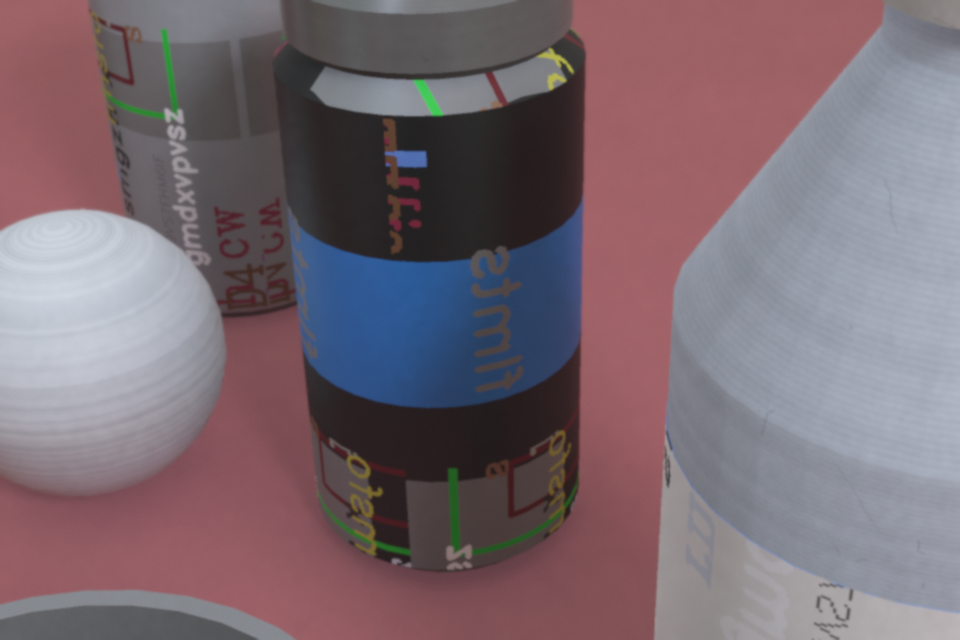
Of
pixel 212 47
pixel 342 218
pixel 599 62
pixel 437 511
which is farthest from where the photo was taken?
pixel 599 62

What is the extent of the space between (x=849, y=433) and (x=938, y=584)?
0.065 ft

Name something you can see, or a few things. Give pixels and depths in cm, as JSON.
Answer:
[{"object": "ball", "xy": [101, 353], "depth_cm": 30.9}]

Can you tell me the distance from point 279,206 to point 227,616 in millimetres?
218

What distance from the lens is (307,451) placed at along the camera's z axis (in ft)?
1.18

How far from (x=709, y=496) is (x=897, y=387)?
0.03m

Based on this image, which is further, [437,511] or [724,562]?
[437,511]

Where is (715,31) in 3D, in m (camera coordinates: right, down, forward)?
(0.097, -0.119, 0.600)

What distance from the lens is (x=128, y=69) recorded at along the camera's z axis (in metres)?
0.38

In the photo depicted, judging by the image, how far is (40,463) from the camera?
31.7cm

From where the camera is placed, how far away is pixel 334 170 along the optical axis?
0.884 feet

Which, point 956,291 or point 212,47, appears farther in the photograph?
point 212,47

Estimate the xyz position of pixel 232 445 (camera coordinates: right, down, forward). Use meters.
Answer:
(-0.062, 0.031, 0.364)

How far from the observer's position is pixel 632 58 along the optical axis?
577mm

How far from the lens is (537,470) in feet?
1.01

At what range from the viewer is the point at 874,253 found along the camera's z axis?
6.04 inches

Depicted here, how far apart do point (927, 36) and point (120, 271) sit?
0.683 ft

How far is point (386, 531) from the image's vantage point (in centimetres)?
31.1
